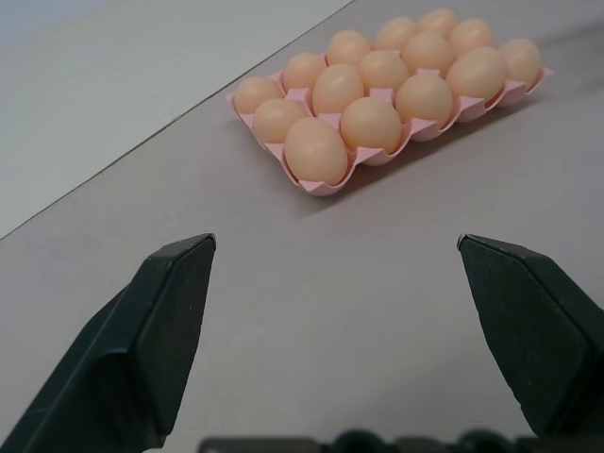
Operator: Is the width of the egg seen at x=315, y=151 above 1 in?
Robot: yes
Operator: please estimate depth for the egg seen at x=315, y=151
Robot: 0.229 m
